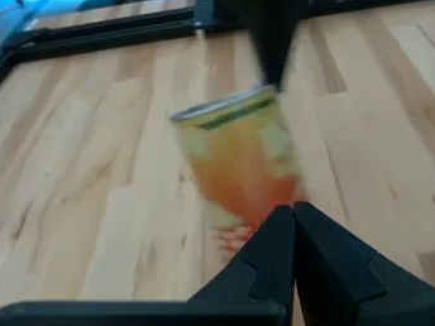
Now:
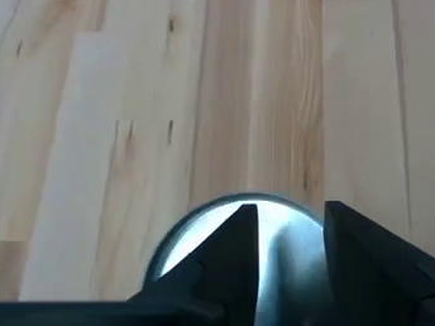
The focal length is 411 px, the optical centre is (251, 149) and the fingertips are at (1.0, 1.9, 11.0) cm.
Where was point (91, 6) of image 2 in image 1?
[122, 172]
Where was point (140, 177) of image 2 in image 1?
[162, 274]
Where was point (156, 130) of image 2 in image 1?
[173, 242]
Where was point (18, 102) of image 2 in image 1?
[62, 236]
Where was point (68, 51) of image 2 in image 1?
[104, 199]
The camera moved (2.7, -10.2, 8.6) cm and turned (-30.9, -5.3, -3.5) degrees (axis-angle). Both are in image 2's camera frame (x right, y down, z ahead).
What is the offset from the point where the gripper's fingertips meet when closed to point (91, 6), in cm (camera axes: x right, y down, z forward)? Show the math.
Same point in image 1: (122, 172)
Lens distortion: small
With the camera's turn undone = (122, 172) rotated by (30.9, 5.3, 3.5) degrees = (156, -72)
Disparity in y = -72 − 6 = -78 px
Pixels from centre = -72 − 149 = -221 px
Depth = (focal length × move down − pixels from centre × move ahead) / disparity = (411 × (-10.2) − (-221) × 8.6) / (-78) = (-4192.2 − (-1900.6)) / (-78) = -2291.6 / (-78) = 29.4 cm
Right of the camera ≈ -11.6 cm
Down from the camera ≈ -10.3 cm
Offset = (right, down, depth) − fingertips = (-11.6, -10.3, 29.4) − (1.0, 1.9, 11.0) = (-12.6, -12.2, 18.4) cm
Would closing now pinch that exact spot? no
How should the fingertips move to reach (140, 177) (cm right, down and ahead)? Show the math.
Same point in image 1: (162, 274)
Lens distortion: small
With the camera's turn undone = (162, 274) rotated by (30.9, 5.3, 3.5) degrees = (202, 42)
Disparity in y = 42 − 177 = -135 px
Pixels from centre = 42 − 149 = -107 px
Depth = (focal length × move down − pixels from centre × move ahead) / disparity = (411 × (-10.2) − (-107) × 8.6) / (-135) = (-4192.2 − (-920.2)) / (-135) = -3272 / (-135) = 24.2 cm
Right of the camera = (x − centre x) × depth / focal length = (140 − 251) × 24.2 / 411 = -6.5 cm
Down from the camera = (y − centre y) × depth / focal length = (177 − 149) × 24.2 / 411 = 1.6 cm
Offset = (right, down, depth) − fingertips = (-6.5, 1.6, 24.2) − (1.0, 1.9, 11.0) = (-7.5, -0.3, 13.2) cm
Would closing now pinch that exact spot? no
